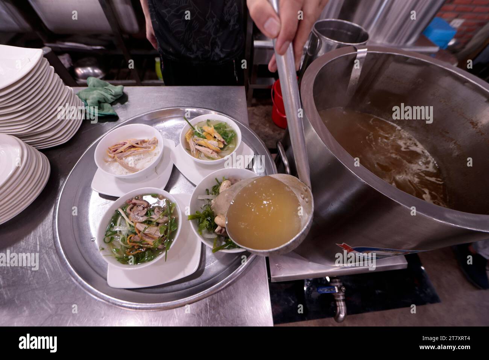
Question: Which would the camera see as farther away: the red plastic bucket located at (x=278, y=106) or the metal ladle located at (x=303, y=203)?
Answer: The red plastic bucket

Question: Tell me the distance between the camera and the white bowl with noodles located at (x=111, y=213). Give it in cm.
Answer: 48.9 cm

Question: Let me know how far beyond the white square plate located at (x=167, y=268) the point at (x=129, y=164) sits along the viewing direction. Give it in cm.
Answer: 8.6 cm

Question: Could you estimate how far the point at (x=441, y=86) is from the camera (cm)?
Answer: 52.5 cm

